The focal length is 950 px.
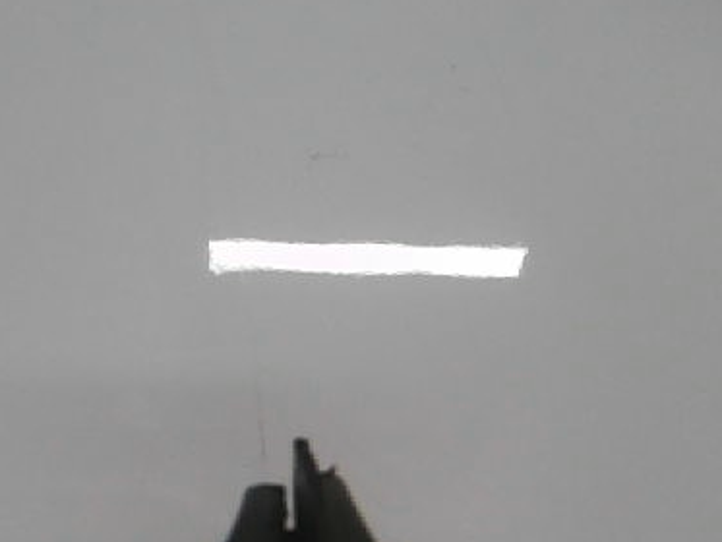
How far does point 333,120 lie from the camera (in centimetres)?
32.5

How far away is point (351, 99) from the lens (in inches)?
12.85

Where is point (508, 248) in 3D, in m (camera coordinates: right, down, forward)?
(0.049, -0.007, 0.323)

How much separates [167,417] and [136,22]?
135 mm

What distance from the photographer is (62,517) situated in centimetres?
30.5

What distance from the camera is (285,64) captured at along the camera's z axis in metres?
0.326

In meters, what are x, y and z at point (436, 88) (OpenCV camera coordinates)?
(0.025, -0.062, 0.329)

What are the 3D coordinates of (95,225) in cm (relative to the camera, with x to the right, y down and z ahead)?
(-8.9, -1.5, 31.6)

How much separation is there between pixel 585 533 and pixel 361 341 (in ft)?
0.308

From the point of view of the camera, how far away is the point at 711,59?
0.339m

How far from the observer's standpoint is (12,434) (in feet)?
1.015

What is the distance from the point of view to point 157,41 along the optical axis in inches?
12.76

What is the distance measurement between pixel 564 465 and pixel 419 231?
0.089 meters

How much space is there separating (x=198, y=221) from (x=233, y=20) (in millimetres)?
71

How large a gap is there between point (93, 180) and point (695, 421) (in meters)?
0.213

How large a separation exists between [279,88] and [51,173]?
8.3 cm

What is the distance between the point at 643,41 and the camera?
338 millimetres

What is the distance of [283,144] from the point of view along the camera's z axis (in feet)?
1.057
